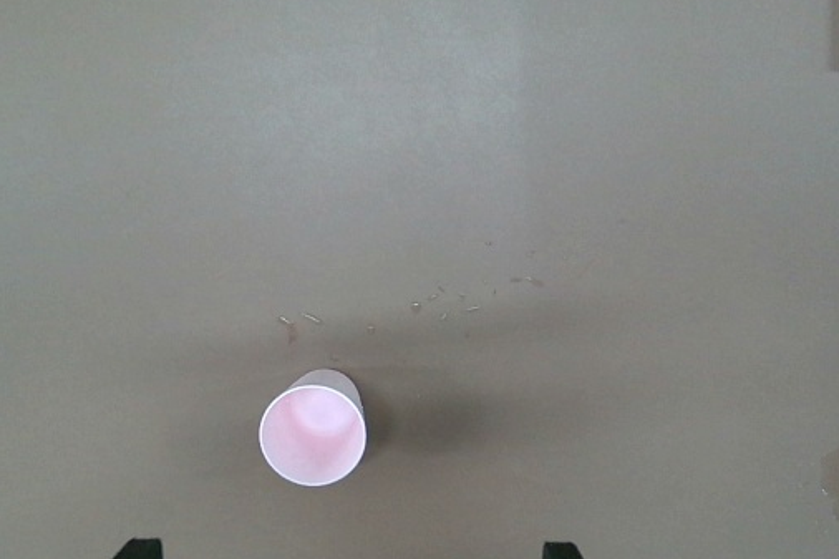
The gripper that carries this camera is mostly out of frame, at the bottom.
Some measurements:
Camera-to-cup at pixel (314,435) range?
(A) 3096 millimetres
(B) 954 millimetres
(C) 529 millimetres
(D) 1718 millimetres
C
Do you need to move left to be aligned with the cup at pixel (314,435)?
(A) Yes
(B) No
A
